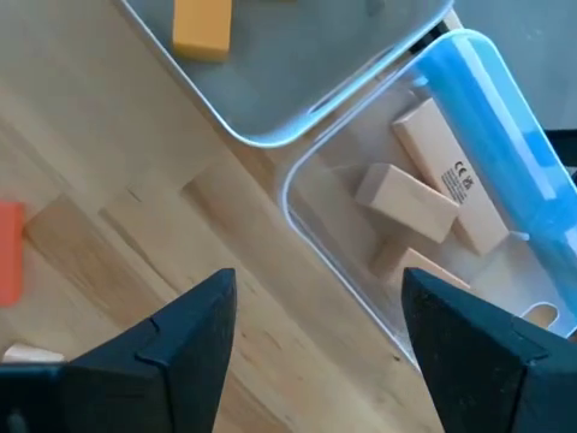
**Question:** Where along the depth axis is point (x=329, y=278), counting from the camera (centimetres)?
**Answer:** ~29.2 centimetres

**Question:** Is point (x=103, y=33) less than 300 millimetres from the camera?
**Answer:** yep

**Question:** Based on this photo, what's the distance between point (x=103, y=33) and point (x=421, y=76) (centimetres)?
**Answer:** ~20.4 centimetres

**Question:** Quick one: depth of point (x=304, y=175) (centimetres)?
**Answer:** ~27.5 centimetres

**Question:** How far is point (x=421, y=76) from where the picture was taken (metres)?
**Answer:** ~0.264 metres

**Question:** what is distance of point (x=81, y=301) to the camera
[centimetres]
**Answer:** ~25.3 centimetres

